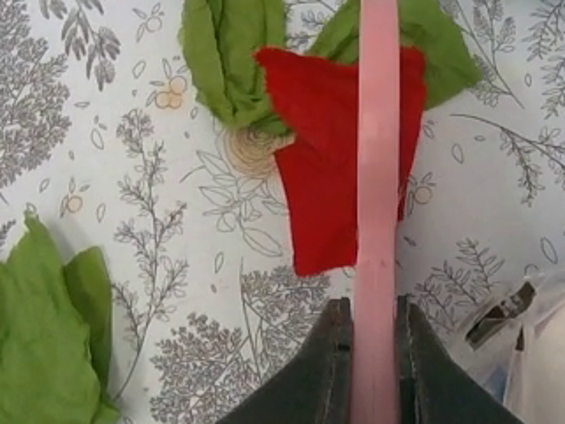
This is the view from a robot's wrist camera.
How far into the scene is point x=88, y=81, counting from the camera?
Around 34.9 centimeters.
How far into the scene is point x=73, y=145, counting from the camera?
Around 34.1 centimeters.
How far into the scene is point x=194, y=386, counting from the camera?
Around 29.1 centimeters.
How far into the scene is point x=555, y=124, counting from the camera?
Around 27.9 centimeters.
